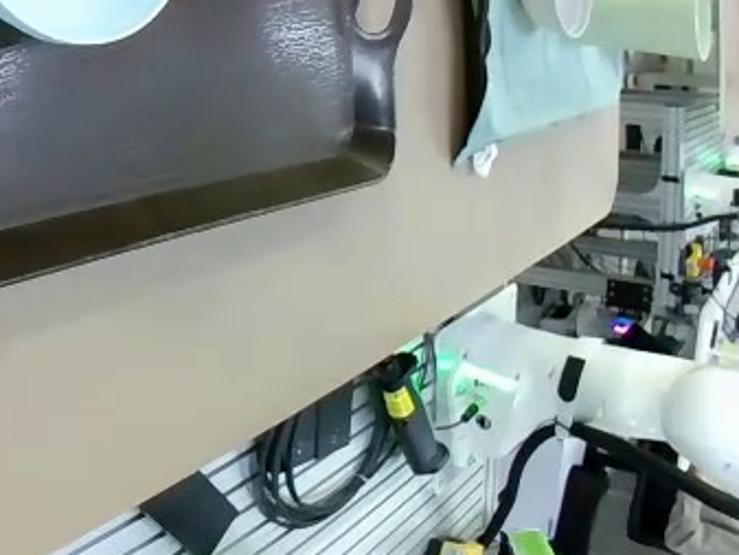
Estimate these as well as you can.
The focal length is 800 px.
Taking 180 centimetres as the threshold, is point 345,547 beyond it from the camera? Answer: nope
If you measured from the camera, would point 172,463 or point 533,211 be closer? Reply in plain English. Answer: Out of point 172,463 and point 533,211, closest to the camera is point 172,463.
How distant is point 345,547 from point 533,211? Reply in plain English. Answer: Going straight from point 533,211 to point 345,547 covers 44.6 centimetres.
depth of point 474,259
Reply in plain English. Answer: Point 474,259 lies at roughly 74.5 centimetres from the camera.
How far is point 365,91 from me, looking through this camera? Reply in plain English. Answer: The camera is separated from point 365,91 by 54.0 centimetres.
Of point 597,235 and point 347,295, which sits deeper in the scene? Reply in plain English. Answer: As for point 597,235 and point 347,295, the farther away is point 597,235.
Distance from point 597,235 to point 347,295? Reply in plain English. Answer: The Euclidean distance from point 347,295 to point 597,235 measures 202.7 centimetres.
